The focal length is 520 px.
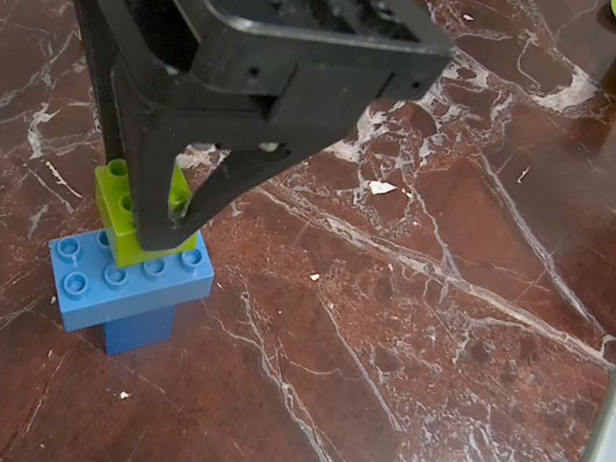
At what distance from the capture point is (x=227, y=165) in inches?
6.56

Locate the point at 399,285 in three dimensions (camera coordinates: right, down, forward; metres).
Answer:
(0.047, 0.028, 0.309)

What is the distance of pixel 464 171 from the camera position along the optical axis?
0.369 metres

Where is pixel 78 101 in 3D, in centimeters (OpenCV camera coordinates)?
(-14.7, -7.8, 31.0)

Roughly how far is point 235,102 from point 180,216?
0.231 feet

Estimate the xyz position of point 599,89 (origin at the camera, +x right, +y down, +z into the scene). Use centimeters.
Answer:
(20.9, -10.0, 45.1)

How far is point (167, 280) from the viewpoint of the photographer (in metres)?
0.204

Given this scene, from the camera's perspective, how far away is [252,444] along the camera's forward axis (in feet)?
0.792

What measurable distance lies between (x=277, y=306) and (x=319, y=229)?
55 millimetres

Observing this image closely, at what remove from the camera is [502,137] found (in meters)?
0.396

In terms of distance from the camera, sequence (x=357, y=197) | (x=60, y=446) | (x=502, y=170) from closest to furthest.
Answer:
1. (x=60, y=446)
2. (x=357, y=197)
3. (x=502, y=170)

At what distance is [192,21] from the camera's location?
92mm

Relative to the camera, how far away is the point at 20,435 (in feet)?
0.690

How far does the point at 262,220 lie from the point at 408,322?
0.093m

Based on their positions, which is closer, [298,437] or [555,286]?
[298,437]

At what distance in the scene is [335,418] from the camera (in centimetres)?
26.0

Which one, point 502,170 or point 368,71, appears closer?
point 368,71

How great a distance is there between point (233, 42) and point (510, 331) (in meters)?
0.266

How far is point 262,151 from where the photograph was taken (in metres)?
0.160

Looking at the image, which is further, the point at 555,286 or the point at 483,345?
the point at 555,286

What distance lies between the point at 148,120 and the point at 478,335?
0.793 ft

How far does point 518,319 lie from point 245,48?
26.9cm

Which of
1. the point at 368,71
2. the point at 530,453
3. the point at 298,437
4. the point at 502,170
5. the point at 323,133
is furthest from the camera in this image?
the point at 502,170
